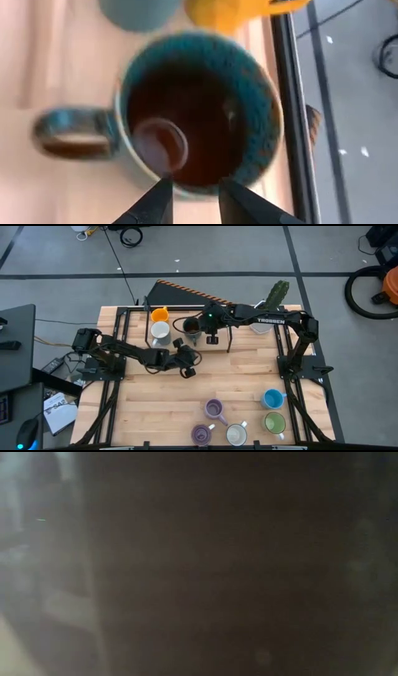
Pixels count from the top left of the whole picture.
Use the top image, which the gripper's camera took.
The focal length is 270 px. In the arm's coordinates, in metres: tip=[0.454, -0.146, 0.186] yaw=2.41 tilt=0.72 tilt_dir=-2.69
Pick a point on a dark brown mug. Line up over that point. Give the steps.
Dark brown mug: at (195, 114)
Where the gripper would land: (126, 210)
Error right in the image ≈ 0.036 m
Error up in the image ≈ 0.070 m
Image right, in the arm's axes = (cos(yaw), sin(yaw)) = (cos(2.41), sin(2.41)) = (-0.744, 0.668)
Image up, in the arm's axes = (-sin(yaw), cos(yaw)) = (-0.668, -0.744)
Move = error right · image right + error up · image up = 0.036 · (-0.744, 0.668) + 0.070 · (-0.668, -0.744) = (-0.074, -0.028) m
Target = tip + move = (0.454, -0.146) + (-0.074, -0.028) = (0.380, -0.174) m
Distance to move = √((-0.074)² + (-0.028)²) = 0.079 m
Lined up to begin with (within 0.02 m)? 0.079 ≥ 0.02, so no
